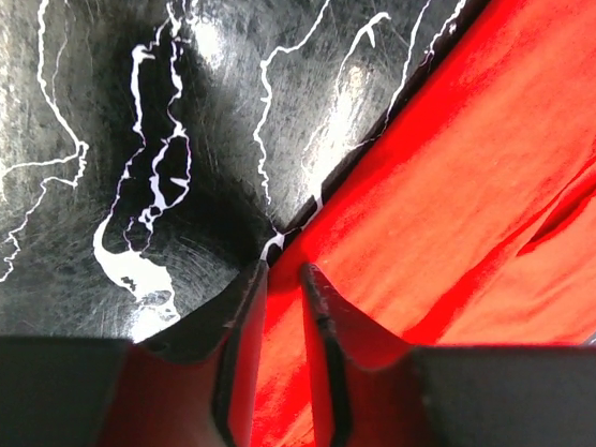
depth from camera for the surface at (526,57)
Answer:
14.3cm
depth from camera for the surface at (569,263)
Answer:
22.7cm
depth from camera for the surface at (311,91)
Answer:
12.5cm
